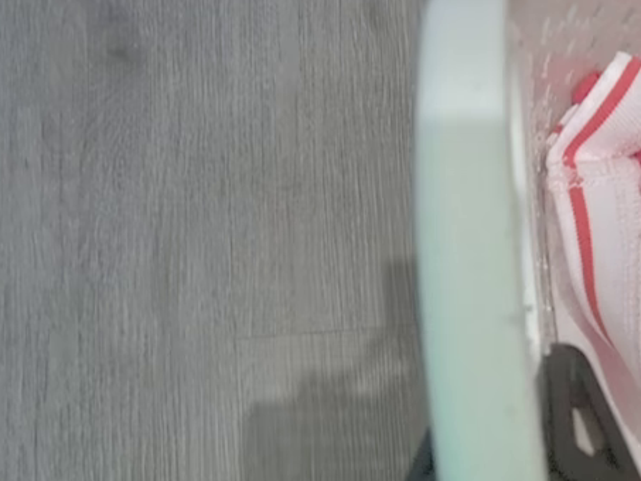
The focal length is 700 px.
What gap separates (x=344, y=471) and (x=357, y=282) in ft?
0.32

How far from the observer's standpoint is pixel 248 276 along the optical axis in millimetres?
394

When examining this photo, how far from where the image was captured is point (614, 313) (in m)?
0.14

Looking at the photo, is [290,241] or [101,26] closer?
[290,241]

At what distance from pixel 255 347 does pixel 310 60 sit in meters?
0.16

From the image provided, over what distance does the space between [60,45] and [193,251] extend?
0.458 feet

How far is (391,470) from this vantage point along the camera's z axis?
0.36 m

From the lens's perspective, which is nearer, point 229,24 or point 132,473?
point 132,473

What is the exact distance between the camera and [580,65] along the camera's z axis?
151 millimetres

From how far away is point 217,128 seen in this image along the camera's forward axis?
41.4 centimetres

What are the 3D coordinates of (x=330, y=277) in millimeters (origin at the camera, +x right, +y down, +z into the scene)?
(6, 20, 385)

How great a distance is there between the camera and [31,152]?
435 mm

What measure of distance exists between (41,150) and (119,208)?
5.4cm

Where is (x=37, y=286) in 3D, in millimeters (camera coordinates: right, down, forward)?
(-141, 25, 419)

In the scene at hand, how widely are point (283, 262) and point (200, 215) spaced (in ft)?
0.17

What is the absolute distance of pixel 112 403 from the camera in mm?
398

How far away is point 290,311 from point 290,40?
0.499 feet

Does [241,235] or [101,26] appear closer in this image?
[241,235]

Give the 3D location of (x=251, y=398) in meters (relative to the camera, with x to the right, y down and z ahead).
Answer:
(-0.034, 0.082, 0.382)

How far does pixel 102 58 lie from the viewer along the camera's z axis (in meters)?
0.44

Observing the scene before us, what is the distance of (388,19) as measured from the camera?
1.333 ft
